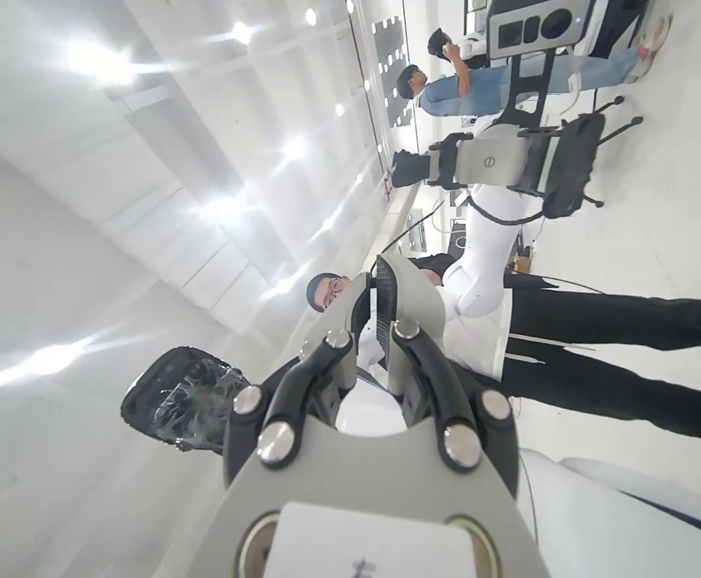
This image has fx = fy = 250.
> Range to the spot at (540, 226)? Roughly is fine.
approximately 3.61m
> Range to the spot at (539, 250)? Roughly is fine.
approximately 3.51m
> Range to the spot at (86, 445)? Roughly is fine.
approximately 2.61m
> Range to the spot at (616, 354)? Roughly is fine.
approximately 1.55m
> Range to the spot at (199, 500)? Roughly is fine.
approximately 3.55m
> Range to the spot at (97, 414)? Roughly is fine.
approximately 2.67m
